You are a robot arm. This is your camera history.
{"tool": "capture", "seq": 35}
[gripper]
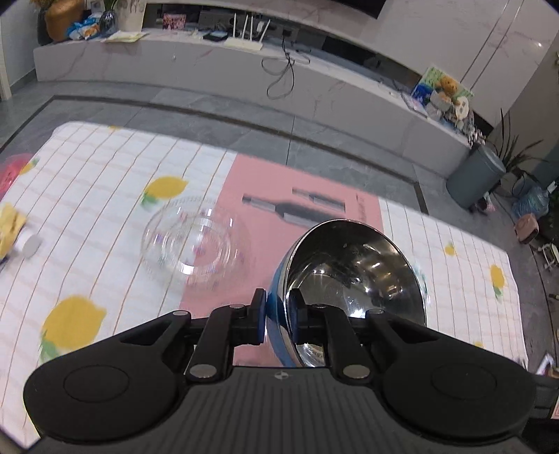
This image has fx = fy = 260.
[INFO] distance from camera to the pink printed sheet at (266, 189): 43.9 centimetres
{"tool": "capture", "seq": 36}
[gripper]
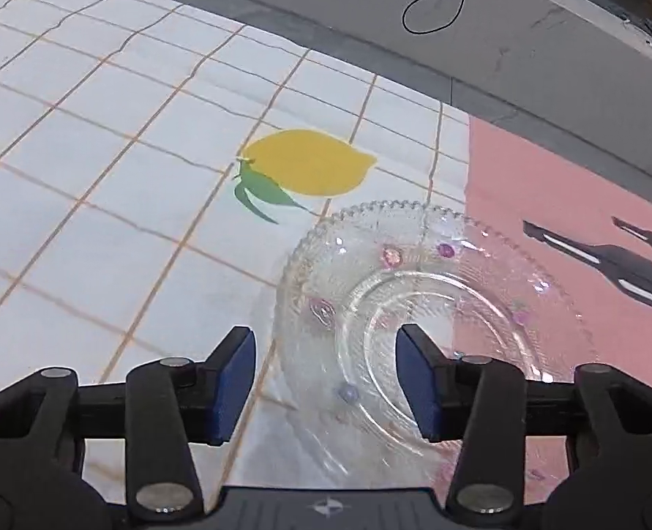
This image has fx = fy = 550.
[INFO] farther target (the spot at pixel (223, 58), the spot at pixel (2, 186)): the spot at pixel (223, 58)
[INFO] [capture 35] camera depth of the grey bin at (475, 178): 122.5 centimetres
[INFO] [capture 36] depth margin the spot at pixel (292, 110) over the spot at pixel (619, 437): 22.9 centimetres
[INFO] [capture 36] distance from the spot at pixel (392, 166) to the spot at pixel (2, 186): 19.9 centimetres
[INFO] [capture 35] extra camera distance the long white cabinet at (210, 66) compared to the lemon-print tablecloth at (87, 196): 79.1 centimetres
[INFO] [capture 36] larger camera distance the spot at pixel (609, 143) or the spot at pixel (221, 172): the spot at pixel (609, 143)
